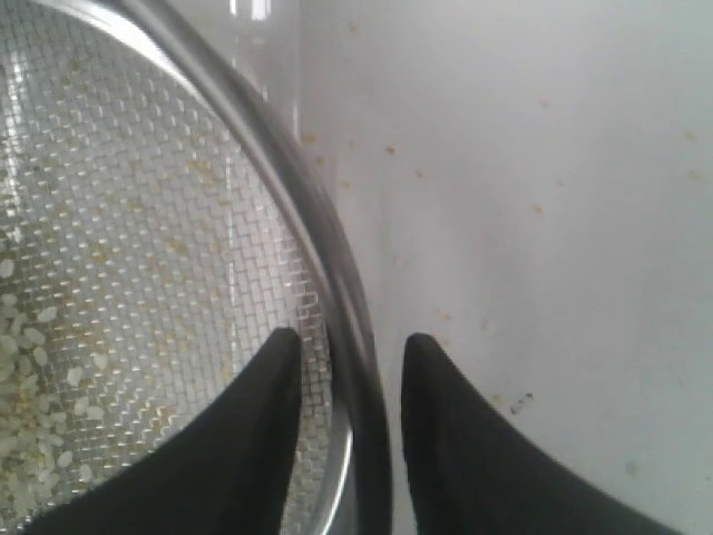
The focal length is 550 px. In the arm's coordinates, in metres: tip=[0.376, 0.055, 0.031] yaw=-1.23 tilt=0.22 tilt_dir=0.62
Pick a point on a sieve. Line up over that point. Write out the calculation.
Sieve: at (172, 231)
Spot straight below the gripper: (356, 354)
Error right in the picture ~ -0.047 m
Error up in the picture ~ 0.032 m
Picture right, in the arm's axes = (cos(yaw), sin(yaw)) = (cos(-1.23), sin(-1.23)) = (0.334, -0.942)
Picture up, in the arm's axes = (-sin(yaw), cos(yaw)) = (0.942, 0.334)
Move = error right * picture right + error up * picture up = -0.047 * (0.334, -0.942) + 0.032 * (0.942, 0.334) = (0.014, 0.055) m
Goal = tip + move = (0.376, 0.055) + (0.014, 0.055) = (0.390, 0.110) m
Distance to move = sqrt(0.014**2 + 0.055**2) = 0.057 m
Lined up already (within 0.02 m)? 0.057 >= 0.02, so no
